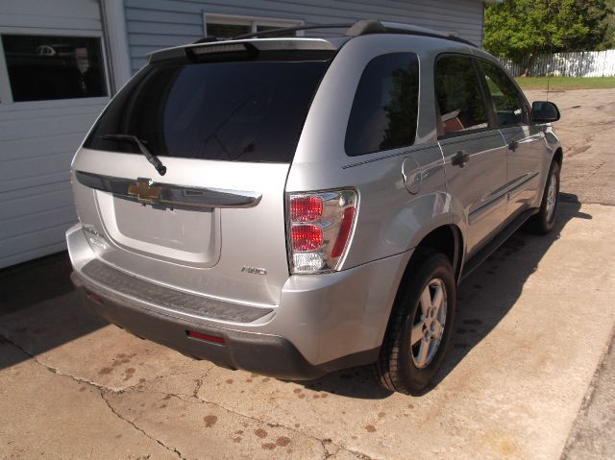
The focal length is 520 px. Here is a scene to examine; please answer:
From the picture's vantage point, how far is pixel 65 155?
527 cm

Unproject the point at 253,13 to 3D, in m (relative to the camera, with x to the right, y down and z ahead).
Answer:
(-0.75, -3.00, 7.25)

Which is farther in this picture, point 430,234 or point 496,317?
point 496,317

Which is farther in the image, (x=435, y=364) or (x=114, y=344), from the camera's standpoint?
(x=114, y=344)

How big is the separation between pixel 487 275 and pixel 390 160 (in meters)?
2.46

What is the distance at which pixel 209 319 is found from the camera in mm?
2195

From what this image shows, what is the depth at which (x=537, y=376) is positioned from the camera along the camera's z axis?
116 inches

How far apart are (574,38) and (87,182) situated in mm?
44420

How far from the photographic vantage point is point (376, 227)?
2229 mm

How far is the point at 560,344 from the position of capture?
10.7 ft

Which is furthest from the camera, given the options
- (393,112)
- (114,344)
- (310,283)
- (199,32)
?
(199,32)

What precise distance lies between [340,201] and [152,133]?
1040 mm

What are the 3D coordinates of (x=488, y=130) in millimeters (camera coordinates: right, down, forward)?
(1221, -674, 3523)

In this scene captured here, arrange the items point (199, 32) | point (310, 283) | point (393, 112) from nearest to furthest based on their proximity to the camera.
point (310, 283) < point (393, 112) < point (199, 32)

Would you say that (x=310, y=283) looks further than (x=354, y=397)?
No

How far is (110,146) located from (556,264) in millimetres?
3818

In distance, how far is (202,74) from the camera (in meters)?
2.61

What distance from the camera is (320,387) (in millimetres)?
2971

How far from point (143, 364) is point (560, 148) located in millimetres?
4524

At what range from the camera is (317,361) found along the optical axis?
218 cm

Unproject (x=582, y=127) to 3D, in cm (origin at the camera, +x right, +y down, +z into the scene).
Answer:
(728, -272, 1383)

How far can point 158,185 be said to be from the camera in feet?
7.59

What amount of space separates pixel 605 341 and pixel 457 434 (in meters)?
1.40
